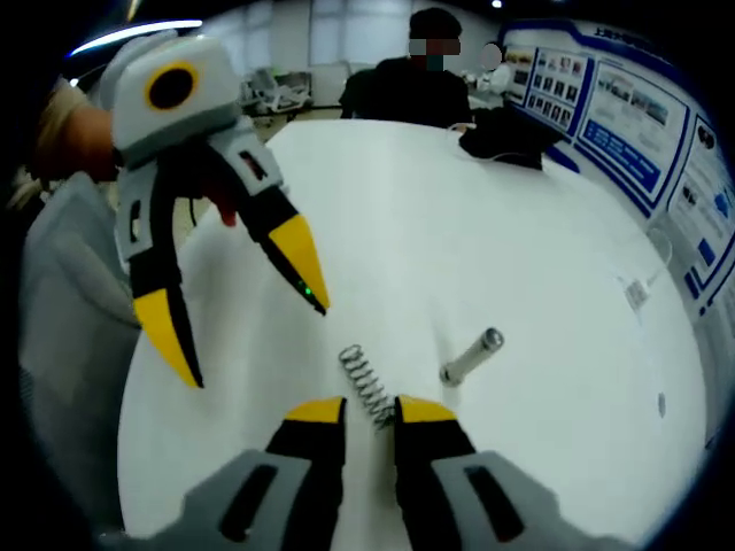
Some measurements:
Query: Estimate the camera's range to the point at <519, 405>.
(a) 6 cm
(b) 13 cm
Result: (b)
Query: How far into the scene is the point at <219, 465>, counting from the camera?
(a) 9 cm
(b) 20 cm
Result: (a)
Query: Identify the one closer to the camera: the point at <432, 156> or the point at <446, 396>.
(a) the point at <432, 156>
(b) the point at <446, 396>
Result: (b)
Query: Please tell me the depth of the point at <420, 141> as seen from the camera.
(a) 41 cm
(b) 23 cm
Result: (a)
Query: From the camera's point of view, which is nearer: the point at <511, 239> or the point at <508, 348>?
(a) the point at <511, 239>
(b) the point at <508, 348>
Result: (b)
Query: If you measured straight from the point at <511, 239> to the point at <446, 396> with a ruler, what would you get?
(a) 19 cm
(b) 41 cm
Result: (a)
